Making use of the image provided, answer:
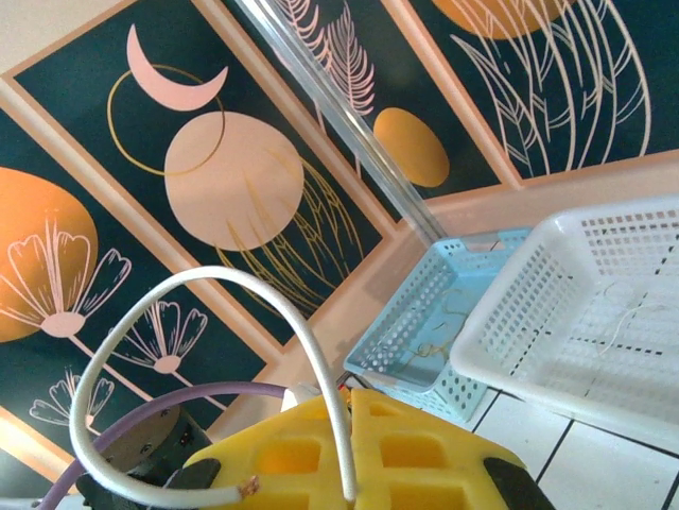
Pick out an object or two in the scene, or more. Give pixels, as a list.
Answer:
- pale strand [626,315]

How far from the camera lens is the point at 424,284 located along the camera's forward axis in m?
0.748

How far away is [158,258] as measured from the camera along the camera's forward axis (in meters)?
0.710

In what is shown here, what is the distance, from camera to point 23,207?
626 millimetres

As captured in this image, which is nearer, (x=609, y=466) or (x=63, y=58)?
(x=609, y=466)

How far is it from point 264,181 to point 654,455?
674mm

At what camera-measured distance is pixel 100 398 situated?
2.210ft

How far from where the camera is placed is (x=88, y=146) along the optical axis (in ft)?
2.172

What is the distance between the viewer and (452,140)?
2.318 feet

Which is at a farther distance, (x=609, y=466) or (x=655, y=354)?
(x=655, y=354)

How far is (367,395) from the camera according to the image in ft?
0.282

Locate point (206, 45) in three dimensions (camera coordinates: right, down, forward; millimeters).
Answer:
(-236, -380, 738)

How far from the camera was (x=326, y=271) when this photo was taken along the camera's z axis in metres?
0.843

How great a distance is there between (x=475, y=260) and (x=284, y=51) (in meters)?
0.522

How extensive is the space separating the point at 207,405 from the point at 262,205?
37.4 cm

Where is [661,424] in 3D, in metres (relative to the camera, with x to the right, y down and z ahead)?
(0.216, 0.110, 0.278)

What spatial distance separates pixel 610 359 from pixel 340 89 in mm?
637

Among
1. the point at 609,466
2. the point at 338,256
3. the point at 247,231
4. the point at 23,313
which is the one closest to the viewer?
the point at 609,466
